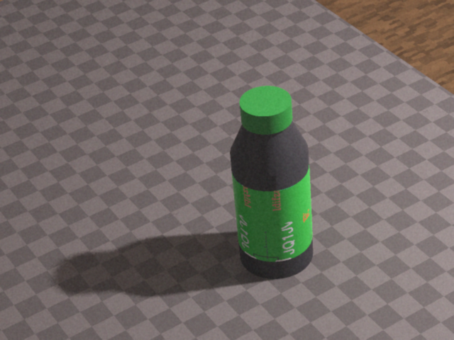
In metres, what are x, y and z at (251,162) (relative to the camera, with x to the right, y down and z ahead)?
(0.014, -0.004, 0.705)

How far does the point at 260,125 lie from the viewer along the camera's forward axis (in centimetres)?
69.2

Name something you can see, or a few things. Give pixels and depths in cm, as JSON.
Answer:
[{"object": "bottle", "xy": [272, 186], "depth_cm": 71.0}]

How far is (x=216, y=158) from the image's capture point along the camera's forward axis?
856 millimetres

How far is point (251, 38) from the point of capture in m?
0.972

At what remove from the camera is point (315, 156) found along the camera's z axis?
84.9cm

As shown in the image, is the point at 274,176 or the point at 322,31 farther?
the point at 322,31

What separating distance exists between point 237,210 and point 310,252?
5.8 cm

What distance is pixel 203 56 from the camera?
958 millimetres

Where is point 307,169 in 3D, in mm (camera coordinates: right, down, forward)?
(48, 0, 722)

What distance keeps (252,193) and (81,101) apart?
250 mm

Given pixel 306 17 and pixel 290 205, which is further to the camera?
pixel 306 17

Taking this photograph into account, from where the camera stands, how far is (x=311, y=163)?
0.842m

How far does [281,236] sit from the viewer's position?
2.410 ft

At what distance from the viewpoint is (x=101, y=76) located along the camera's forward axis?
3.106 feet

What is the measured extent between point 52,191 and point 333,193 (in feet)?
0.637

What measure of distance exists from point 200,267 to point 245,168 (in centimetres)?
9.3

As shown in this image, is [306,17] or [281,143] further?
[306,17]
